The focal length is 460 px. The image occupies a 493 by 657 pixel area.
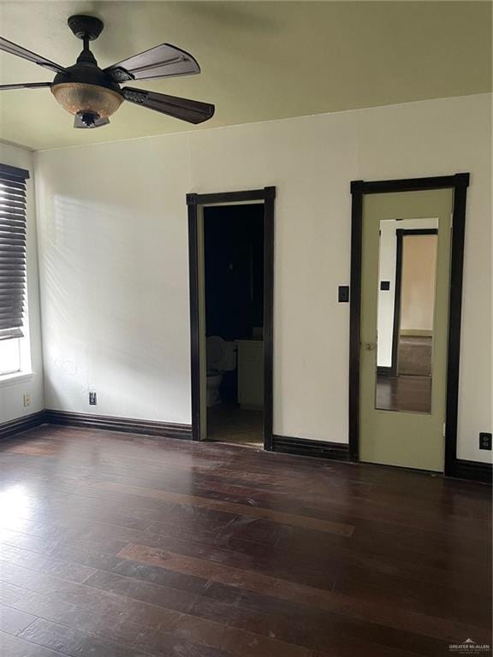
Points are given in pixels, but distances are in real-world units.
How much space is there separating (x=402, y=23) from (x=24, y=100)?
2.40 m

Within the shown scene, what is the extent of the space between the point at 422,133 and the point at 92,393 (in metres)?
3.58

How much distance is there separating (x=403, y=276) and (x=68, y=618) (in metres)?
2.86

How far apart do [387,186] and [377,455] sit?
2.00 meters

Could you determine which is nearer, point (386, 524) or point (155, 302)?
point (386, 524)

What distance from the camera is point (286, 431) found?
377 cm

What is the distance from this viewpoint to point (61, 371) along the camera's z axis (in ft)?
14.9

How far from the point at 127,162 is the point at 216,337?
2.12m

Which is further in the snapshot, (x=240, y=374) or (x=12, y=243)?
(x=240, y=374)

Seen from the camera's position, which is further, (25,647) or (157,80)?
(157,80)

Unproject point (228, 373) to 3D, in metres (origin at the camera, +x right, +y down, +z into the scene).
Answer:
(-0.22, 0.54, 5.54)

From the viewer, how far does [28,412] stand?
4.47m

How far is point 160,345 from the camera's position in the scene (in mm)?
4156

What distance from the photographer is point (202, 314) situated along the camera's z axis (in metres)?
4.00

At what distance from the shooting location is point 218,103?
3.21 m

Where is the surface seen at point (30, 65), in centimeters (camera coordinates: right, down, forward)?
(-124, -150, 263)

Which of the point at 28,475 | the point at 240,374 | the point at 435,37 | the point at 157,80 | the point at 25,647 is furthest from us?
the point at 240,374

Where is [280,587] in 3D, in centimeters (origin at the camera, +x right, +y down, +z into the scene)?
(16, 121, 215)

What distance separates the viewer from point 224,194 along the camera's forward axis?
149 inches

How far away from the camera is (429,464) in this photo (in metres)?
3.38

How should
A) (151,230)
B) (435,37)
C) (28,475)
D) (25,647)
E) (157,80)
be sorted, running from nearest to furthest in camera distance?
(25,647) < (435,37) < (157,80) < (28,475) < (151,230)

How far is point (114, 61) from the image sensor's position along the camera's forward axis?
2.61 meters

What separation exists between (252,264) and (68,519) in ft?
11.5
